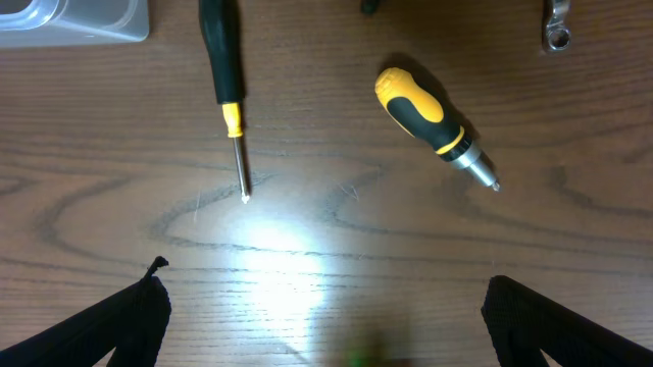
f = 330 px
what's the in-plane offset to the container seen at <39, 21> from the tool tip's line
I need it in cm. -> To face the container seen at <39, 21> head-on, the hand should translate 12.5cm to the left and 7.5cm up.
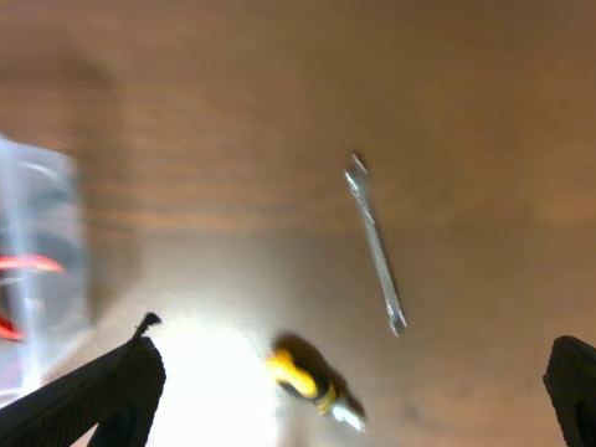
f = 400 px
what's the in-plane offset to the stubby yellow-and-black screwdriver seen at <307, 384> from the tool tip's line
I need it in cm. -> To face the stubby yellow-and-black screwdriver seen at <307, 384> head-on, the hand should translate 4.1cm to the left and 20.9cm down.
